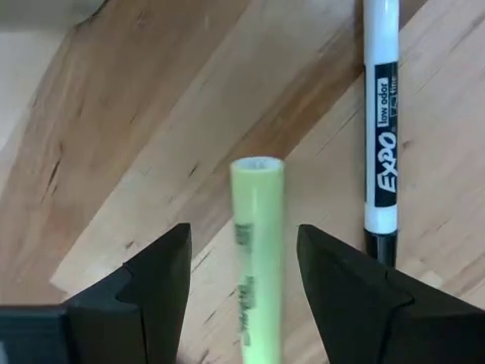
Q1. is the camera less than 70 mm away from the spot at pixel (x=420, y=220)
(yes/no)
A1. no

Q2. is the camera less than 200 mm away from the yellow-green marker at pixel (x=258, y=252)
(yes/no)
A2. yes

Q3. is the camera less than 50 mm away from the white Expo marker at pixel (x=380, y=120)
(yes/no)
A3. no

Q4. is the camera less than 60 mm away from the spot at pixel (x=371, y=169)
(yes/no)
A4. no

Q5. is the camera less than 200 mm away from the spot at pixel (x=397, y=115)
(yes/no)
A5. yes

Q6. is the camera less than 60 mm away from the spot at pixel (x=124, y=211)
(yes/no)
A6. no

